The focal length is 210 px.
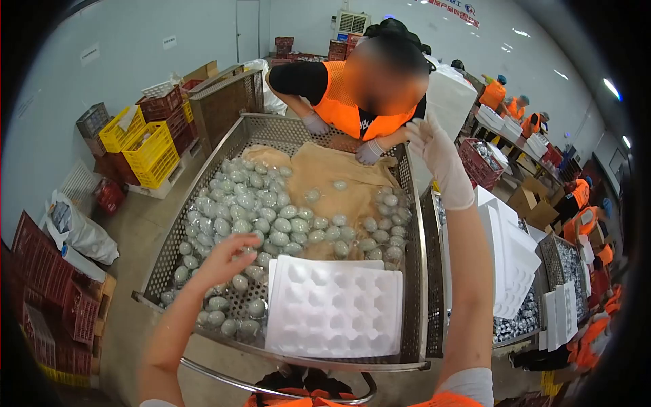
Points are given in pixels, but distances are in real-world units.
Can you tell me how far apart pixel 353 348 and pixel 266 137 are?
0.990 meters

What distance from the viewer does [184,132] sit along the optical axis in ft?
6.275

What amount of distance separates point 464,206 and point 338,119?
0.590m

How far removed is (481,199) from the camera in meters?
0.861

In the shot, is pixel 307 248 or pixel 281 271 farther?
pixel 307 248

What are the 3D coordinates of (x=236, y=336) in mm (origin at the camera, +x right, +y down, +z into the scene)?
(-244, 370, 495)

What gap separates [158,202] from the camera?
66.92 inches

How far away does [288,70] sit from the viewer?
615 mm

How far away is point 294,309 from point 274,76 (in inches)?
30.71

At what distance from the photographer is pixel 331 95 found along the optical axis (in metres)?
0.628

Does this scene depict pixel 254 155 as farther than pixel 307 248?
Yes

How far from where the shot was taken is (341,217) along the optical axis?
754mm

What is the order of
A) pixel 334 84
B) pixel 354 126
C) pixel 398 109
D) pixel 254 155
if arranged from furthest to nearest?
pixel 254 155
pixel 354 126
pixel 398 109
pixel 334 84

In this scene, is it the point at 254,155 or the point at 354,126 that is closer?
the point at 354,126

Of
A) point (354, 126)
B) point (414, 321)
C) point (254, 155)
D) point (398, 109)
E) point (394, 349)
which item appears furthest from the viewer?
point (254, 155)

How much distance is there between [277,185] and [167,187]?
168.8 cm

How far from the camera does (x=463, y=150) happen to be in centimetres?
166.9

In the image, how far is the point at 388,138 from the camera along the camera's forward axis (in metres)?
0.779

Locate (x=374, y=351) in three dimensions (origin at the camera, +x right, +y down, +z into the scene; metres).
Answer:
(0.150, 0.385, 0.459)

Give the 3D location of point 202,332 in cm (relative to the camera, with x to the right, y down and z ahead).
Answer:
(-26.5, 27.7, 35.8)

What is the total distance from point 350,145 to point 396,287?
67.9cm

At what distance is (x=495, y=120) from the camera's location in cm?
196.2

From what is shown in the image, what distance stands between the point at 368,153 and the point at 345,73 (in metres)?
0.411
